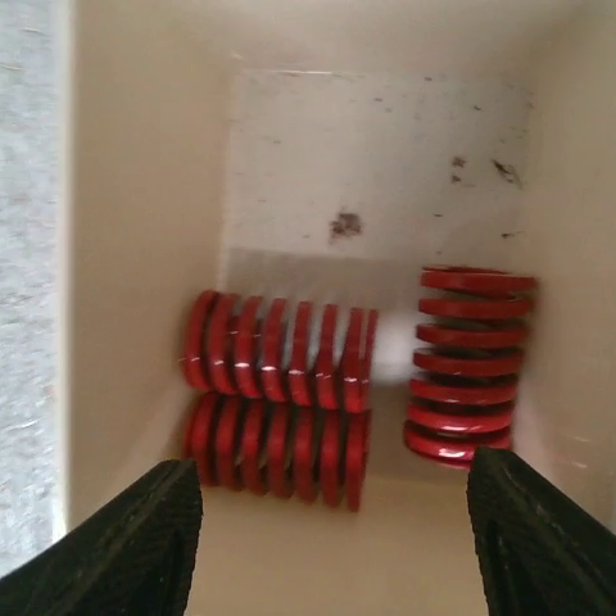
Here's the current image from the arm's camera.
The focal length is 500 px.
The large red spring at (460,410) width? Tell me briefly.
About 1.1 inches.

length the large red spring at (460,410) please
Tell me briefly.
About 2.1 inches, I think.

